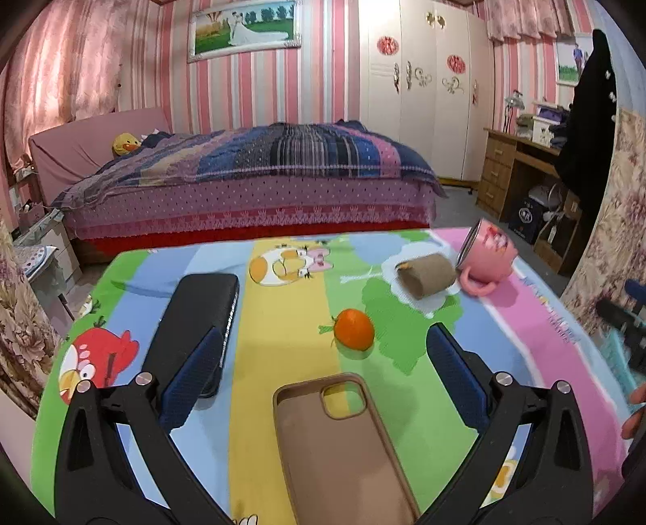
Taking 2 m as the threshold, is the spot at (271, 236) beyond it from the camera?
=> No.
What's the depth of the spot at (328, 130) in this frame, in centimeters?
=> 145.8 cm from the camera.
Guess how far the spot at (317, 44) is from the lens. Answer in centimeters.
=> Somewhere near 202.4 cm.
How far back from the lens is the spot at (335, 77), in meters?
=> About 2.275 m from the camera.
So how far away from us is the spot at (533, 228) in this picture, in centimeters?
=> 134.0 cm or so.
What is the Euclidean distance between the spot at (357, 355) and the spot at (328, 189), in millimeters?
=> That's roughly 835 mm.
